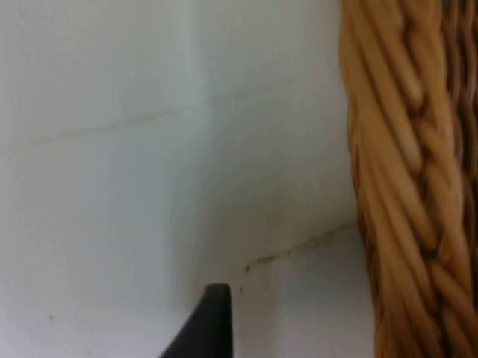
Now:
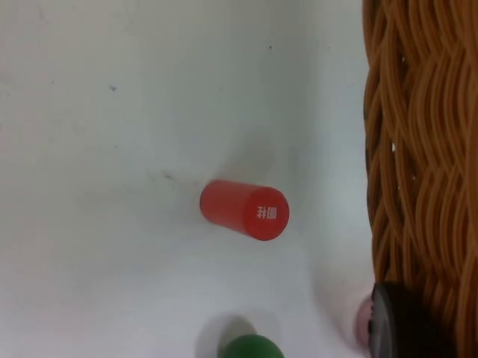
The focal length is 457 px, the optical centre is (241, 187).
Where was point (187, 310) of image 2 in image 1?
out of view
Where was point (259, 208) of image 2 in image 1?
out of view
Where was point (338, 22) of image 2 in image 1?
out of view
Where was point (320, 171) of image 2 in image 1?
out of view
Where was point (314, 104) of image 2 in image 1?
out of view
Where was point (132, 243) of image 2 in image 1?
out of view
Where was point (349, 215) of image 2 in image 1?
out of view
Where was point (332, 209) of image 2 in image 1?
out of view
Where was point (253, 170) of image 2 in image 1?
out of view
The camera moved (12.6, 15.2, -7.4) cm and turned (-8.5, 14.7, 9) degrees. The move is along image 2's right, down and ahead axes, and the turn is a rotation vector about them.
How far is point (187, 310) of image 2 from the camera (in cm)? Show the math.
In image 1: out of view, so can't triangulate
Depth by eye: about 28.5 cm
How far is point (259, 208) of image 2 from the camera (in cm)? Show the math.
In image 1: out of view, so can't triangulate
Depth by eye: about 23.7 cm
